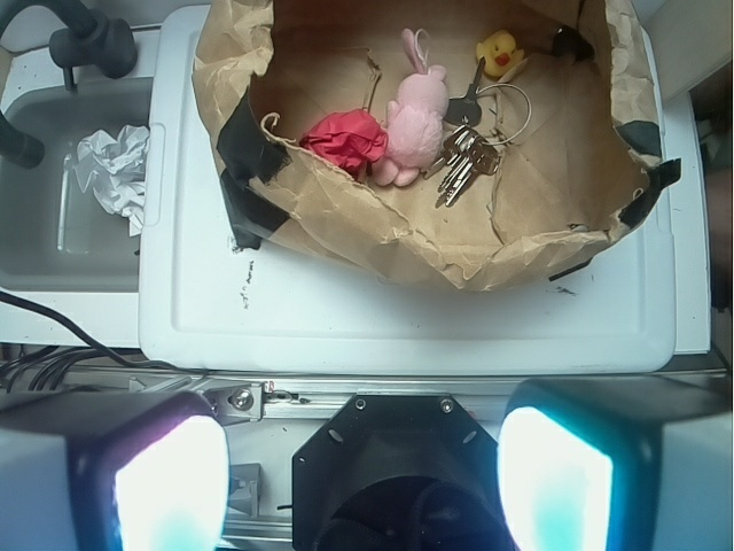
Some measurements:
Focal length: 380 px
Question: Let's figure out how wide the yellow rubber duck @ (x=500, y=52) is. Report lengths in centimeters. Reply in plain English.
Answer: About 2.5 cm.

Question: How far apart are the yellow rubber duck @ (x=500, y=52) and the plush toy @ (x=416, y=111) in real space, point to point? Report lengths in centimeters. Reply in plain English.
Answer: That's roughly 8.7 cm.

